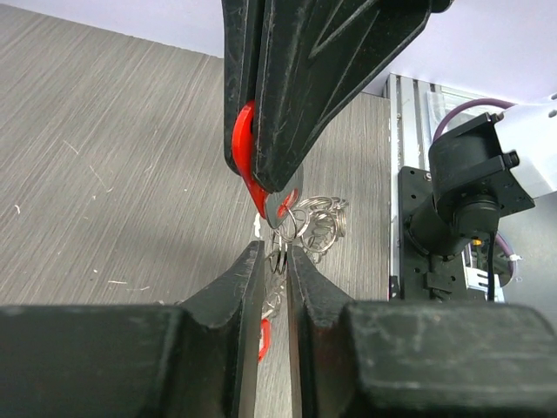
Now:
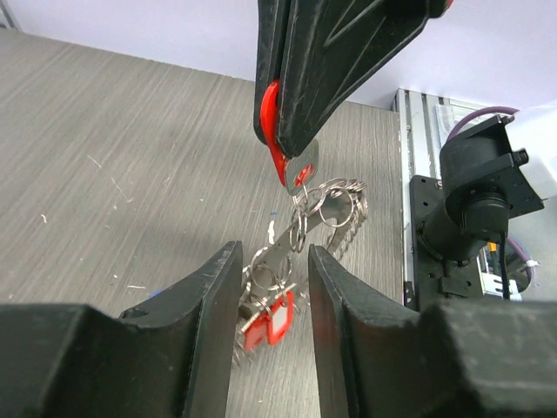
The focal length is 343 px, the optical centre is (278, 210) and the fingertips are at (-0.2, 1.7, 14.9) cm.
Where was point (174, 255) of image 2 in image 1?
[157, 248]
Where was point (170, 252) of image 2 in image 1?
[152, 246]
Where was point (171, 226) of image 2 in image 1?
[153, 218]
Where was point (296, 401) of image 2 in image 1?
[280, 398]
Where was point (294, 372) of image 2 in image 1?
[279, 368]
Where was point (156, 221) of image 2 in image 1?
[137, 212]
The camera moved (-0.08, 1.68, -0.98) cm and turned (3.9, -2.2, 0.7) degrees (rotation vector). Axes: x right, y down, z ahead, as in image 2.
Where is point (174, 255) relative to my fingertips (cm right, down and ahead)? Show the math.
Match in image 1: (157, 248)
Lens distortion: small
Corrected for the turn = (157, 248) rotated by (-3.9, 2.2, -0.7) degrees = (171, 273)
Shift in y = 273 - 255 = 18 px
Pixels from centre = 273 - 210 = 63 px
Depth = (focal length · move down - pixels from centre · move ahead) / shift = (343 · 1.68 - 63 · (-0.98)) / 18 = (576.24 - (-61.74)) / 18 = 637.98 / 18 = 35.4 cm
Right of the camera = (x - centre x) · depth / focal length = (174 - 278) · 35.4 / 343 = -10.7 cm
Down from the camera = (y - centre y) · depth / focal length = (255 - 210) · 35.4 / 343 = 4.6 cm
Offset = (right, down, depth) - fingertips = (-10.7, 4.6, 35.4) - (-0.2, 1.7, 14.9) = (-10.5, 2.9, 20.5) cm
Between the fingers? no
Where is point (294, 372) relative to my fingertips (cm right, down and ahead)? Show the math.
Match in image 1: (279, 368)
Lens distortion: small
Corrected for the turn = (279, 368) rotated by (-3.9, 2.2, -0.7) degrees = (295, 397)
Shift in y = 397 - 372 = 25 px
Pixels from centre = 397 - 210 = 187 px
Depth = (focal length · move down - pixels from centre · move ahead) / shift = (343 · 1.68 - 187 · (-0.98)) / 25 = (576.24 - (-183.26)) / 25 = 759.5 / 25 = 30.4 cm
Right of the camera = (x - centre x) · depth / focal length = (294 - 278) · 30.4 / 343 = 1.4 cm
Down from the camera = (y - centre y) · depth / focal length = (372 - 210) · 30.4 / 343 = 14.4 cm
Offset = (right, down, depth) - fingertips = (1.4, 14.4, 30.4) - (-0.2, 1.7, 14.9) = (1.6, 12.7, 15.5) cm
Between the fingers? no
